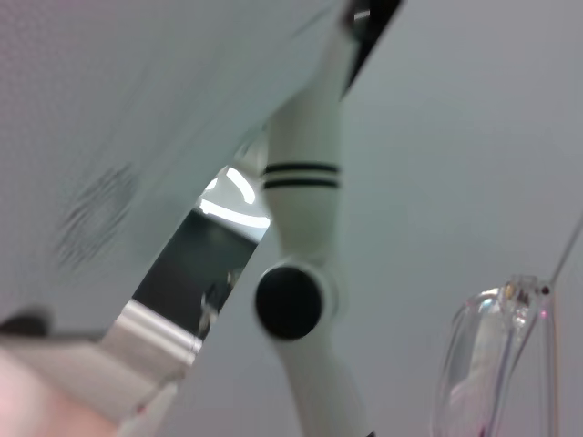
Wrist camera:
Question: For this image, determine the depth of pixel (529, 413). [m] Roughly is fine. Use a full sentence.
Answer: The image puts pixel (529, 413) at a depth of 0.71 m.

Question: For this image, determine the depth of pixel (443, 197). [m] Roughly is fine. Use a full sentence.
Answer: The image puts pixel (443, 197) at a depth of 0.80 m.

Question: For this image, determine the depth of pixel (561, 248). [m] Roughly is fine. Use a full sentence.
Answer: The image puts pixel (561, 248) at a depth of 0.76 m.

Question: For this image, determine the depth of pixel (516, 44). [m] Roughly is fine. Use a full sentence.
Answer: The image puts pixel (516, 44) at a depth of 0.87 m.

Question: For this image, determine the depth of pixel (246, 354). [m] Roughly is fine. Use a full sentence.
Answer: The image puts pixel (246, 354) at a depth of 0.78 m.

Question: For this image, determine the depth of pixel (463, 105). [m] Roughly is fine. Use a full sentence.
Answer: The image puts pixel (463, 105) at a depth of 0.85 m.

